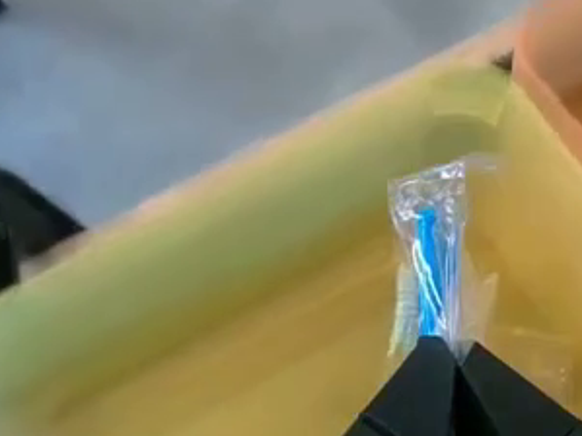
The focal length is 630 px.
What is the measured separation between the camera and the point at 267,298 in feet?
0.69

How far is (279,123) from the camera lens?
127.8cm

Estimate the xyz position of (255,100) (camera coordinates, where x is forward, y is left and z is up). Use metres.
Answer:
(1.312, 0.065, 0.233)

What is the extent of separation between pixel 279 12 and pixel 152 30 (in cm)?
27.2

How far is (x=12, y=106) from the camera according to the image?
141.9cm

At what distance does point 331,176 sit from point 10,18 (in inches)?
60.18

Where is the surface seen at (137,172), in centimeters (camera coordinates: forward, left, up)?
(129.6, 29.2, 8.6)

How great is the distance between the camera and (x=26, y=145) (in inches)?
53.99

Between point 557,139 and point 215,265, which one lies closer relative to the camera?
point 557,139

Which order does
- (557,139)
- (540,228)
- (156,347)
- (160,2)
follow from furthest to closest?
(160,2)
(156,347)
(540,228)
(557,139)

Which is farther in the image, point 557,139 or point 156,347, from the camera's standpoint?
point 156,347

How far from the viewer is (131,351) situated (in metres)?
0.21

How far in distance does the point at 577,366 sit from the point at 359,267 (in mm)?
78

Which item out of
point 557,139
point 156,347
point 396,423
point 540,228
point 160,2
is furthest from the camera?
point 160,2

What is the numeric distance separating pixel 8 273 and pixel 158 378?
56 mm

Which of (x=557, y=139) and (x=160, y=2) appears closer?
(x=557, y=139)

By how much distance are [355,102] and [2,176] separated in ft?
0.44

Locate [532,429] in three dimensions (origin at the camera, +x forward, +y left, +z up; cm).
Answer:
(6.7, -2.7, -2.4)

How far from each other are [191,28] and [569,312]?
1.33 m

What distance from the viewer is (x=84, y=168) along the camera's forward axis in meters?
1.32

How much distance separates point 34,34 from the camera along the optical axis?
4.883ft

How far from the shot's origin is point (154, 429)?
0.678 feet

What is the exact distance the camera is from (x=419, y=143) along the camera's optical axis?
0.18 metres
